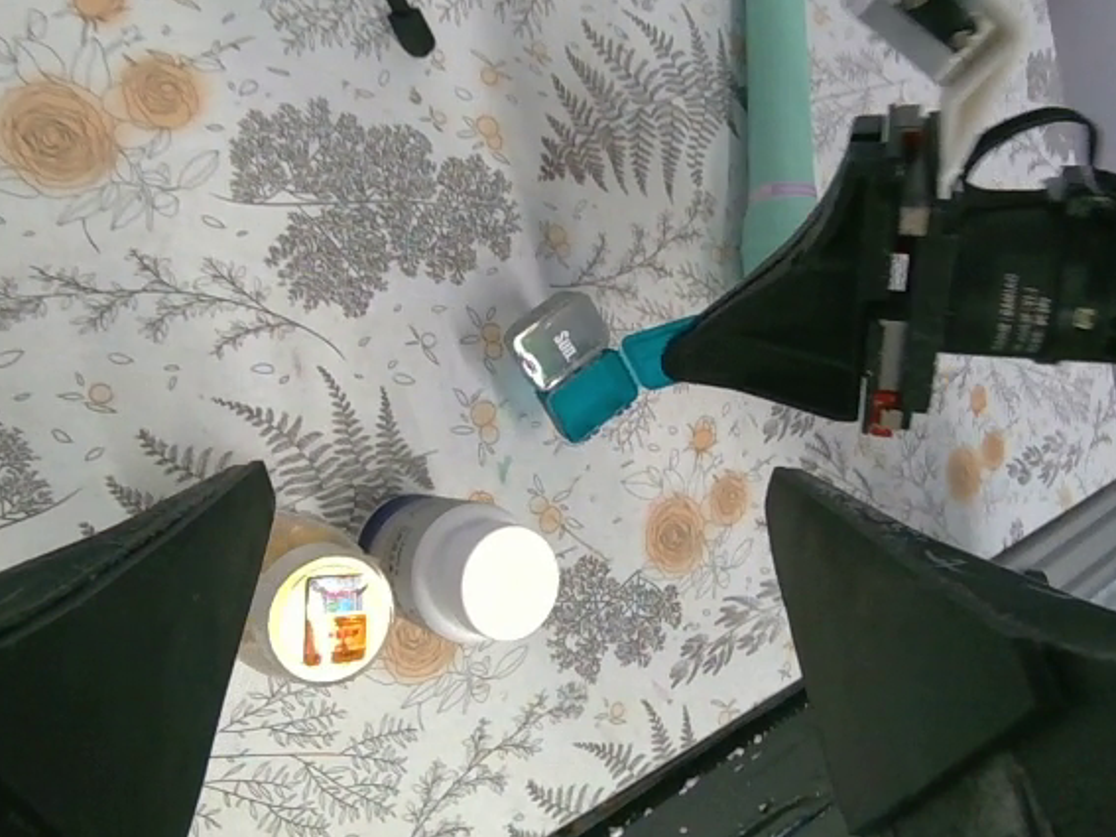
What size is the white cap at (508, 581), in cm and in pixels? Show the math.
True size: about 3.8 cm
Edge pixels: (508, 526), (508, 641)
Apparent size = 641 - 526 = 115 px
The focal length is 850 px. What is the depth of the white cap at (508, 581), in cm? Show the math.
Depth = focal length * true size / apparent size = 850 * 3.8 / 115 = 28.1 cm
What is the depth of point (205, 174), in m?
0.325
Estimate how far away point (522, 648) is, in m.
0.387
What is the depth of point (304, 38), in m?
0.349
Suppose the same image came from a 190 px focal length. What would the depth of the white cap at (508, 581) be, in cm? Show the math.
Depth = focal length * true size / apparent size = 190 * 3.8 / 115 = 6.3 cm
